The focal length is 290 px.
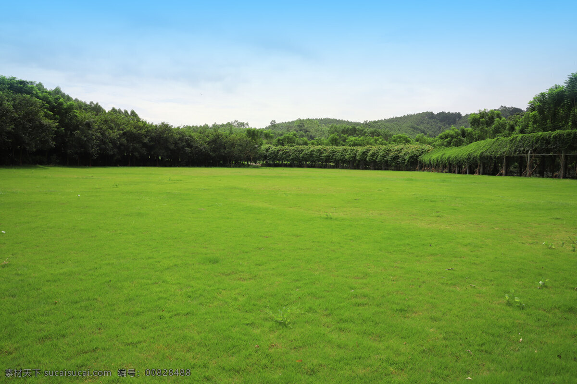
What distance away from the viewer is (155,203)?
16.7 meters

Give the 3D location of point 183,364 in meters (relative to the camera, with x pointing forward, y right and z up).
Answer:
(3.88, -1.38, -2.27)

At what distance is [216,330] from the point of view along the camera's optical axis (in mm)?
4621

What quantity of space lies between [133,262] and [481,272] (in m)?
8.67

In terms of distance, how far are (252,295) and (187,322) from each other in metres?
1.35

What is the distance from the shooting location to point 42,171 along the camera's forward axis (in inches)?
1507

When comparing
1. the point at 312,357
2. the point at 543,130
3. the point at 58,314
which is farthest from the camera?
the point at 543,130

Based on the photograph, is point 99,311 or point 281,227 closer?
point 99,311

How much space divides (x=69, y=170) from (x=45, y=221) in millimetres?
40072

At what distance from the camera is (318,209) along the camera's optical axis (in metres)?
16.2

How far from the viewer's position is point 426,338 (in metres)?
4.52

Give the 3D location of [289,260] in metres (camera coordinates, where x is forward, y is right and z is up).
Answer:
(7.89, 0.02, -1.83)

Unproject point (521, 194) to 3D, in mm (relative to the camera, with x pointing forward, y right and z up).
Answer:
(22953, 18138, -168)

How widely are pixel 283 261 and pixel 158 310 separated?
11.2 feet

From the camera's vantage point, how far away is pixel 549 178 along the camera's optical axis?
43094mm

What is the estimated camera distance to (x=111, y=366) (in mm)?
3824

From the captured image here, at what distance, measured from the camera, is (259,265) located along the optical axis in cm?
748

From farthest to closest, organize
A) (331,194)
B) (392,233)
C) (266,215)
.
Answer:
1. (331,194)
2. (266,215)
3. (392,233)

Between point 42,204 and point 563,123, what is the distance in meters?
67.1

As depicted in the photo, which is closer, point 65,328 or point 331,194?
point 65,328

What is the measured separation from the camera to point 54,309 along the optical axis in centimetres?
515

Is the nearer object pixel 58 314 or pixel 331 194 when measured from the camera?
pixel 58 314

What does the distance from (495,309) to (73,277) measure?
28.3 feet
